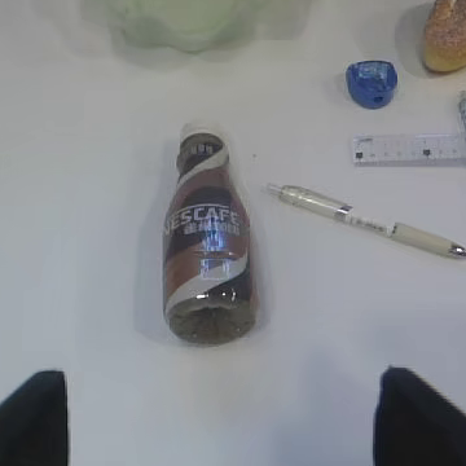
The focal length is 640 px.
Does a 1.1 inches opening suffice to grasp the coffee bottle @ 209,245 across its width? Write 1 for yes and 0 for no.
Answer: 0
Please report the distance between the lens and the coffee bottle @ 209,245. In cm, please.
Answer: Looks like 37 centimetres.
